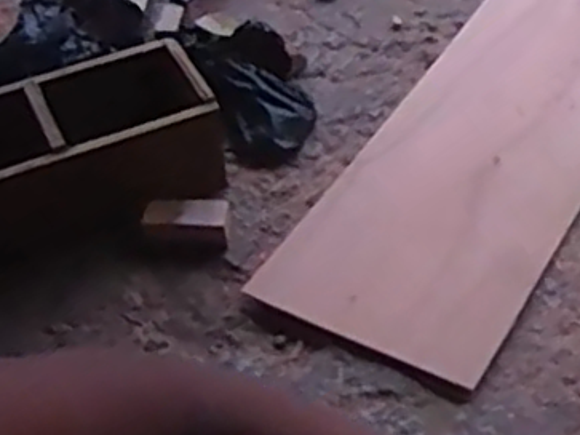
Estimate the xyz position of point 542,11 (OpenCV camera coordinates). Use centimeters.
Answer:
(29.4, -23.9, 115.5)

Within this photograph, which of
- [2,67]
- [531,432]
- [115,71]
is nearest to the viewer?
[531,432]

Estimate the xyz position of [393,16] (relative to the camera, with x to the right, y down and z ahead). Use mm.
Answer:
(123, -238, 1187)

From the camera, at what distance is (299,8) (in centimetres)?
119.6

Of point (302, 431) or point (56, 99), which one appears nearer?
point (302, 431)

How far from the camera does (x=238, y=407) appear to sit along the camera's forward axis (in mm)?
387

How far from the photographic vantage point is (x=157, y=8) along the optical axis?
3.811 feet

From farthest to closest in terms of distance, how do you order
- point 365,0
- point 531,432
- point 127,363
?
1. point 365,0
2. point 531,432
3. point 127,363

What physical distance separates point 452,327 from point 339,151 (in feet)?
0.856

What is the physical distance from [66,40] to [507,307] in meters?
0.565

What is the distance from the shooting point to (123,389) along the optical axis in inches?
14.43

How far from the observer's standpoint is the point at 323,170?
3.321 feet

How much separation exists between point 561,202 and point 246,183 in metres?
0.307

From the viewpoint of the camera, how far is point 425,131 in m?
1.029

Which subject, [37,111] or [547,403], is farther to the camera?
[37,111]

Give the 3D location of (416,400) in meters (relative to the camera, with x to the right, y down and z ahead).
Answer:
(0.101, 0.146, 0.811)

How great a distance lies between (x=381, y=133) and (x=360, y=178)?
0.068 metres

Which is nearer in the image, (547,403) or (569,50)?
(547,403)

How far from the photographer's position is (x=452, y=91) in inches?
42.03

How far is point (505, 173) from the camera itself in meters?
0.983

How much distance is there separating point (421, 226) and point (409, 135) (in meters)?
0.130

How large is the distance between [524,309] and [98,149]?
40.1 centimetres

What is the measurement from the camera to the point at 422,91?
3.512 feet
